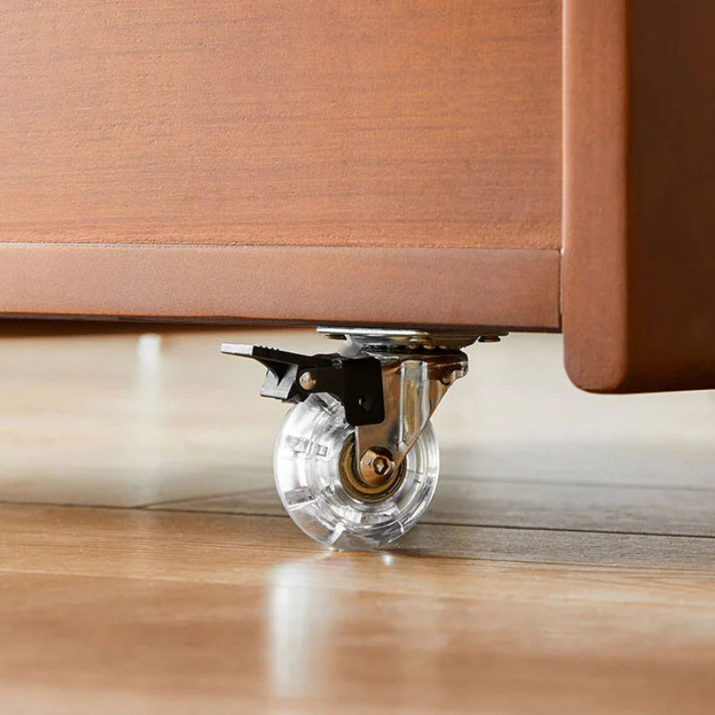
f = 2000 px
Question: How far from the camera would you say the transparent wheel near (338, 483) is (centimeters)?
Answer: 59.6

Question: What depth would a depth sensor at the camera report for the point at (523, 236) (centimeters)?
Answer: 54.0

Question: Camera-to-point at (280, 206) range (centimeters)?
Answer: 55.7

